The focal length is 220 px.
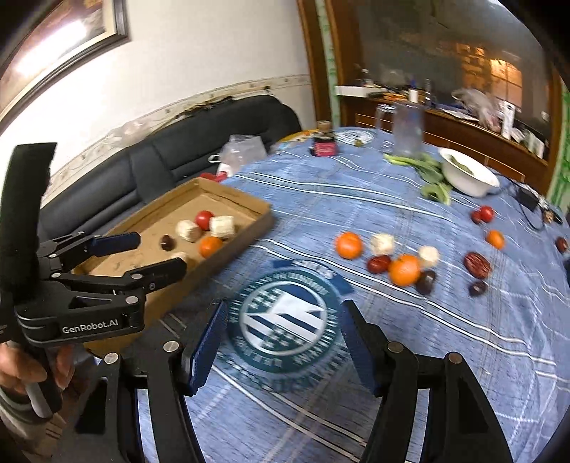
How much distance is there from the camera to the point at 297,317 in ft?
0.685

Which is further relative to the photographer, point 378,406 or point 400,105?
point 400,105

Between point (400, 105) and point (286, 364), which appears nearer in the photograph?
point (286, 364)

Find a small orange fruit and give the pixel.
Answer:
[495, 239]

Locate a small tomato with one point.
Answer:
(485, 214)

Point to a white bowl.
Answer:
(467,178)

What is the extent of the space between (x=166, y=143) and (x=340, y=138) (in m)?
0.870

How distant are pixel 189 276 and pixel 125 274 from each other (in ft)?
0.387

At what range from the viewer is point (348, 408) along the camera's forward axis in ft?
0.442

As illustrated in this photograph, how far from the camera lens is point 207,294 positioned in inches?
9.54

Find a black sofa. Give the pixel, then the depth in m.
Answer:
(200, 153), 1.020 m

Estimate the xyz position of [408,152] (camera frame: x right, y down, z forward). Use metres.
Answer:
(0.294, -0.216, 0.412)

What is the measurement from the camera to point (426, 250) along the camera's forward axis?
222mm

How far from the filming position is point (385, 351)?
0.229 feet

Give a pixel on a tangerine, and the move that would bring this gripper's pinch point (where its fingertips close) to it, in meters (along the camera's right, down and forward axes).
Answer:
(348, 245), offset (0.075, -0.037, 0.113)

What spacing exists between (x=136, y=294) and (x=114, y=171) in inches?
43.58

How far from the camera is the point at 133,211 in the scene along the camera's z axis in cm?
89.8

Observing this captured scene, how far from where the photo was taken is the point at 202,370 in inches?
2.76

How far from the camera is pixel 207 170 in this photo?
1049mm

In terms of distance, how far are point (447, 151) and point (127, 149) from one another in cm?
131.8

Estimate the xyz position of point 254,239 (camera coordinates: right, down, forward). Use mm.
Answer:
(-37, -8, 295)

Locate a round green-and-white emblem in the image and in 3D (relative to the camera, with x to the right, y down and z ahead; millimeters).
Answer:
[285,324], at (4, 78, 205)
